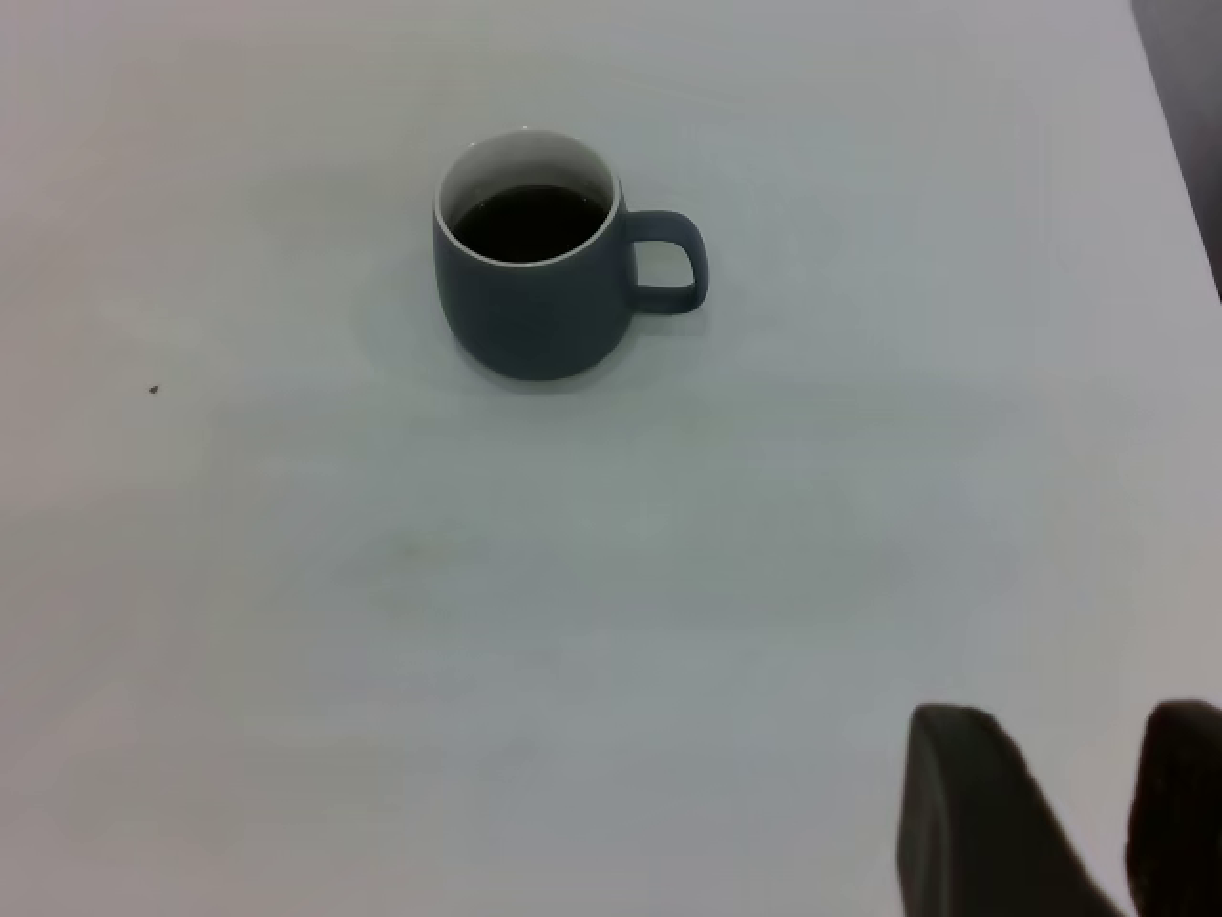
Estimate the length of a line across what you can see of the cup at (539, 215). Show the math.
Real span ≈ 11.0 cm
Edges: (496, 138), (613, 348)
Span in the image = √((613 − 496)² + (348 − 138)²) = 240 px
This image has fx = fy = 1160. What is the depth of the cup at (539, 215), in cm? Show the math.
Distance = focal length × real span / span in the image = 1160 × 11.0 / 240 = 53.2 cm
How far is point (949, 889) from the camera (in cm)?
8.7
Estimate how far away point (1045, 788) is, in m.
0.472
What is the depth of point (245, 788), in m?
0.473
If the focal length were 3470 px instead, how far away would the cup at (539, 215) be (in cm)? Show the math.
Distance = focal length × real span / span in the image = 3470 × 11.0 / 240 = 159.0 cm
